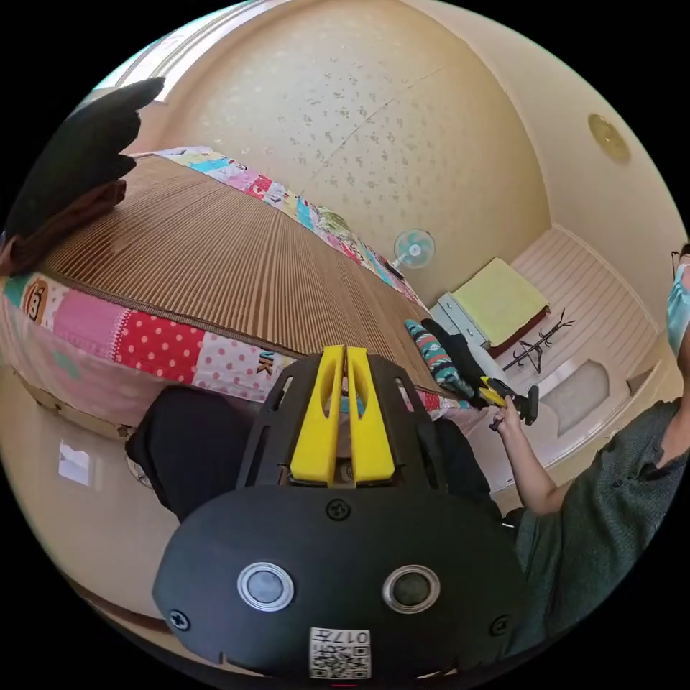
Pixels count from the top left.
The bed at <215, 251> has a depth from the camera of 39.7 cm.
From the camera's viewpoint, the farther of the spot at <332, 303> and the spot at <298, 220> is the spot at <298, 220>.
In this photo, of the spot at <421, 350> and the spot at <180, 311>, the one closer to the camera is the spot at <180, 311>.
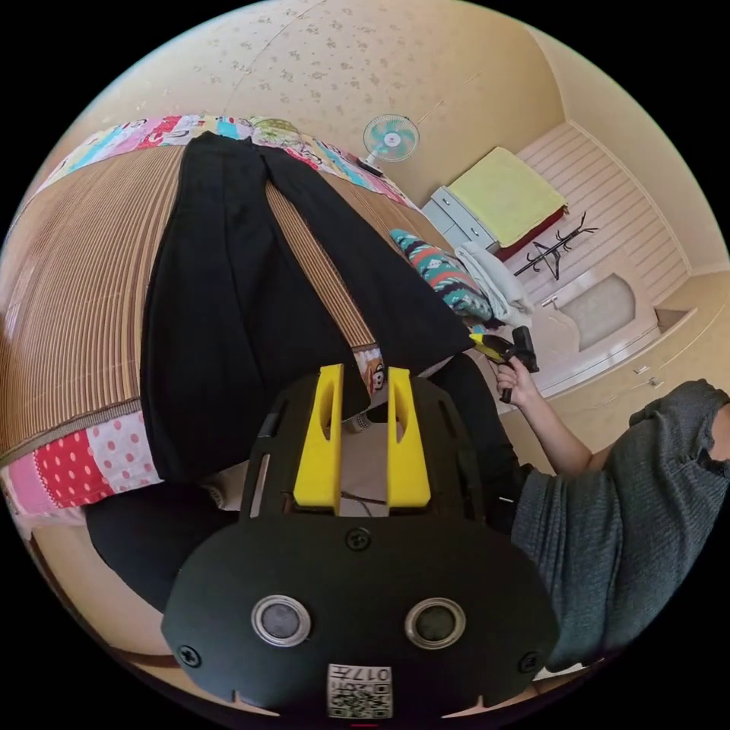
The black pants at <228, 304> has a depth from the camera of 26.7 cm.
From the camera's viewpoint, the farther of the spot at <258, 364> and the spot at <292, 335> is the spot at <292, 335>.
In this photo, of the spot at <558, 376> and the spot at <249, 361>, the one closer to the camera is the spot at <249, 361>.
